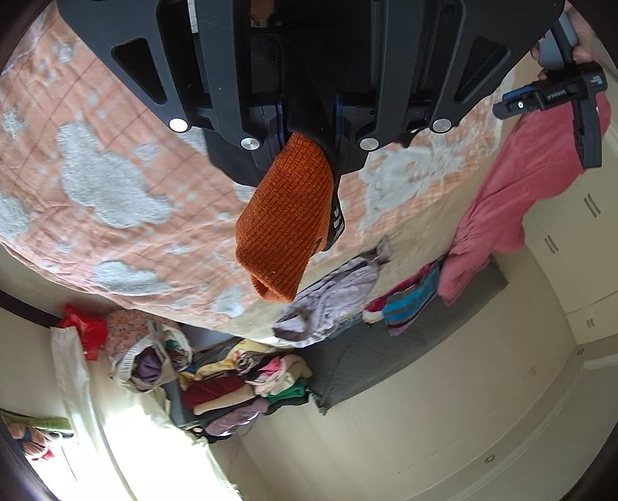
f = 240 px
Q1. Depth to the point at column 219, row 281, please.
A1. Maybe 45 cm.

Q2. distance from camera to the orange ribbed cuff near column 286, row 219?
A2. It's about 8 cm away.

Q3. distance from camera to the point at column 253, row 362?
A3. Maybe 137 cm.

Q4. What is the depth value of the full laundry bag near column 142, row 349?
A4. Around 95 cm.

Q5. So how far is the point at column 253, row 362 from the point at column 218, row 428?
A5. Around 67 cm, point to point.

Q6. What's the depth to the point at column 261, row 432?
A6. The depth is 185 cm.

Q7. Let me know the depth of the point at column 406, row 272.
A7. It's roughly 141 cm from the lens.

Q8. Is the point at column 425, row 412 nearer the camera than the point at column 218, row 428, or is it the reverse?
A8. I'd say the point at column 218, row 428.

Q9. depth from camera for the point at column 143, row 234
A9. About 25 cm.

